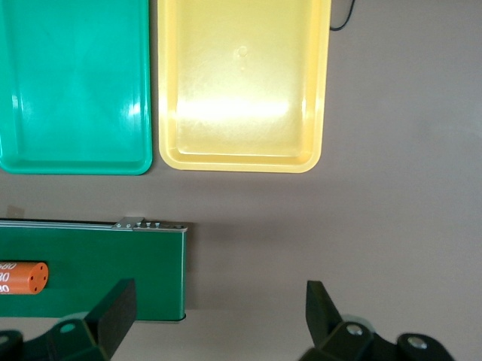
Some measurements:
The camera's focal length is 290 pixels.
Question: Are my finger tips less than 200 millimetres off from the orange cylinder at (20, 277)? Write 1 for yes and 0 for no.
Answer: 0

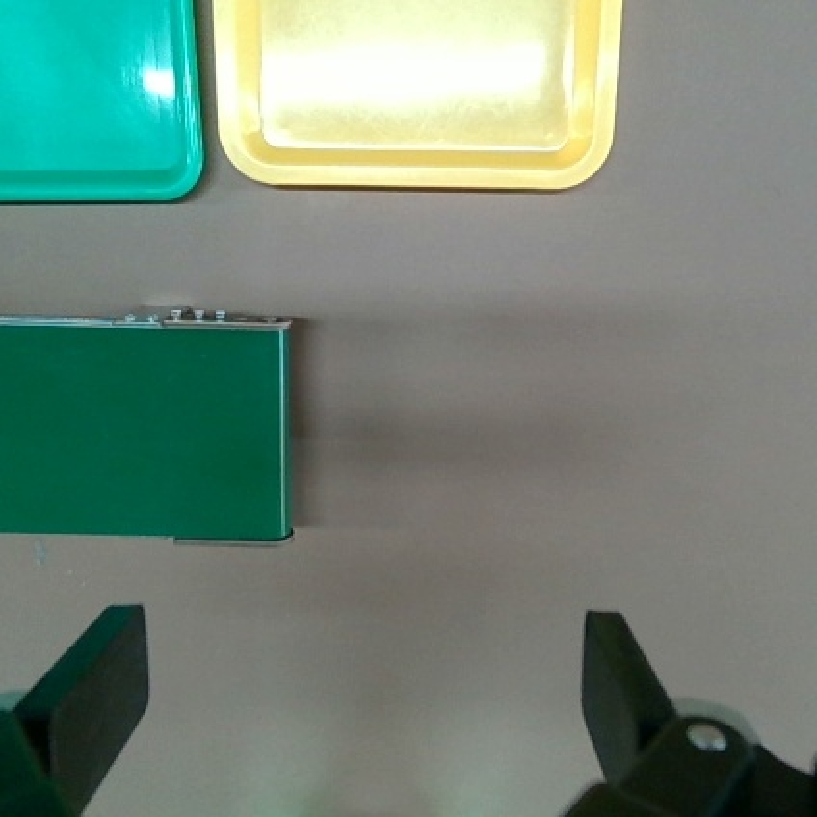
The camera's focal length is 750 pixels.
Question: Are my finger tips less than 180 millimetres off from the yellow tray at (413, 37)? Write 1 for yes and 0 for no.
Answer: 0

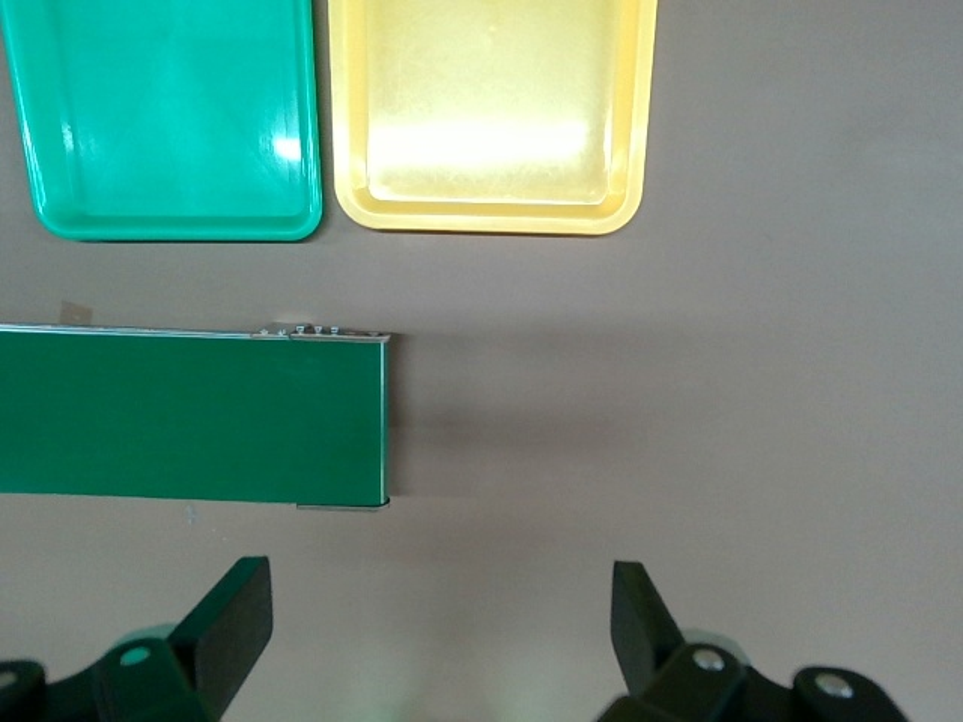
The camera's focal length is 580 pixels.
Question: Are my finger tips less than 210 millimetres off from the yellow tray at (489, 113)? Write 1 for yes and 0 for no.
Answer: 0

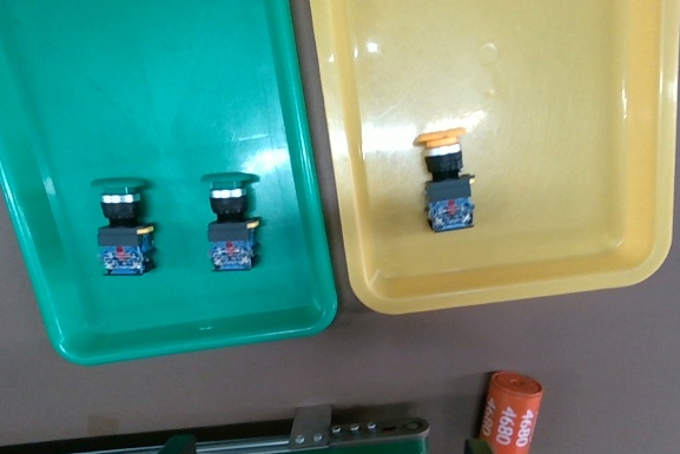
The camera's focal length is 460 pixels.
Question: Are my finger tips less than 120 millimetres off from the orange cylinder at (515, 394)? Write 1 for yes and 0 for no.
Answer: 0

